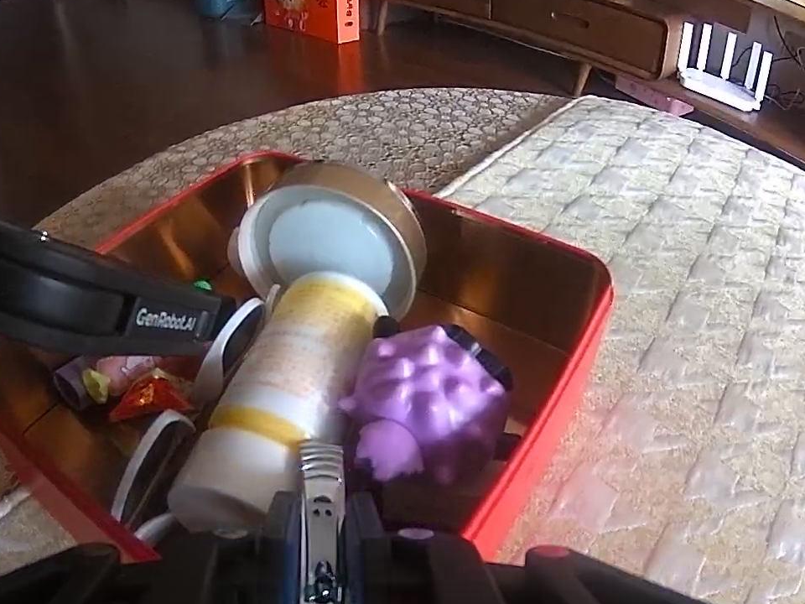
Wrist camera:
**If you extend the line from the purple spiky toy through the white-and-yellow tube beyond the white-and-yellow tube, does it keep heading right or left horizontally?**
Left

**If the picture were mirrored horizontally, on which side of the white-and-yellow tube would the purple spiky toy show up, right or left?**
Left

